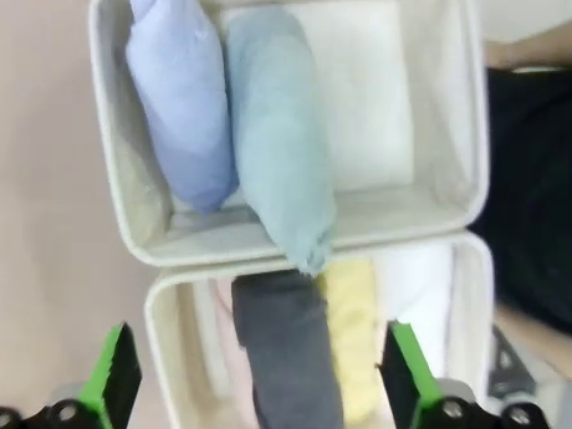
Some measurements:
need distance the yellow roll at pixel (x=350, y=333) to the dark grey roll at pixel (x=287, y=366)
Round it. Reply in plain English.
9 centimetres
need distance pixel (x=284, y=148) to pixel (x=39, y=241)
Round it. Reply in plain English.
32 centimetres
need distance pixel (x=361, y=95) to pixel (x=95, y=295)
Round it. Reply in plain English.
36 centimetres
need distance pixel (x=50, y=369) to pixel (x=311, y=14)
Round it. Reply in plain English.
51 centimetres
How far back from the lens is the yellow roll at pixel (x=350, y=333)? Round it. Reply in plain English.
It's 42 centimetres away.
what depth is pixel (x=361, y=95) at
Round it. Reply in plain English.
44 centimetres, roughly.
Which has the larger depth value, pixel (x=284, y=148) or pixel (x=498, y=14)? Reply in plain English.
Pixel (x=498, y=14) is more distant.
